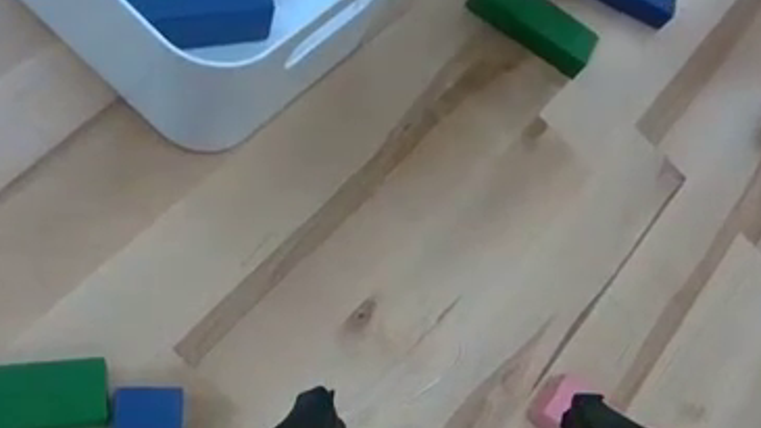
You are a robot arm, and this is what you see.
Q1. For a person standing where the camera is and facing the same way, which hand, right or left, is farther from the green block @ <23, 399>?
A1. right

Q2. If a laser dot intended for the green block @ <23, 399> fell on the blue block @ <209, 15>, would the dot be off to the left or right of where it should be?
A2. right

